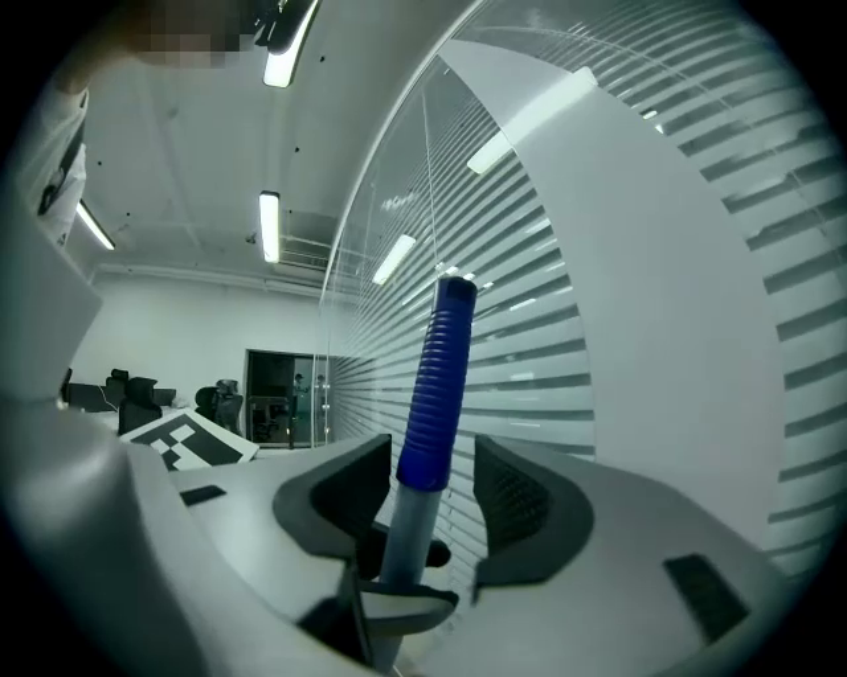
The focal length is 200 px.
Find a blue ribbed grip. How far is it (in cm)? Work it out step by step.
Position in the image: (442, 372)
Opposite edges: (416, 379), (463, 388)
Span in pixels = sqrt((463 - 416)^2 + (388 - 379)^2) = 48 px
Real span: about 3.0 cm
Distance from the camera = focal length * real span / span in pixels = 200 * 3.0 / 48 = 12.5 cm
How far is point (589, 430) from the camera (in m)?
0.106
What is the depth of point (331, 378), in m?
1.058
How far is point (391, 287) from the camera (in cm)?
45.4
